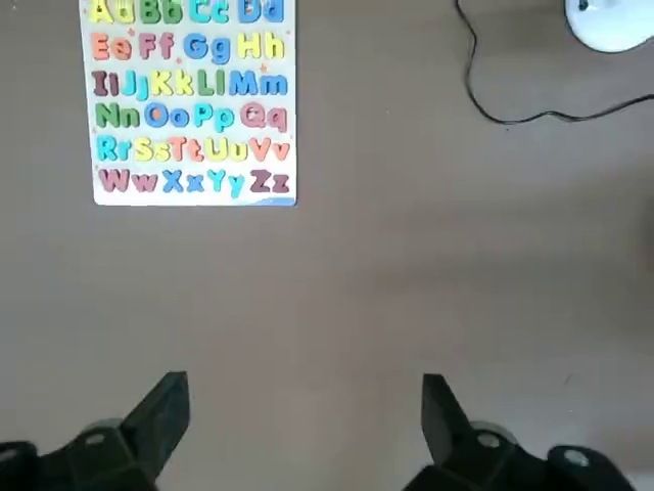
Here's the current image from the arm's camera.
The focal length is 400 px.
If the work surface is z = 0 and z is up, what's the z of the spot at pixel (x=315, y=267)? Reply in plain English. Its height is 0.000 meters.
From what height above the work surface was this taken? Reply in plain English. It's 0.588 meters up.
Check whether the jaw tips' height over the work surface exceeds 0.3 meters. Yes
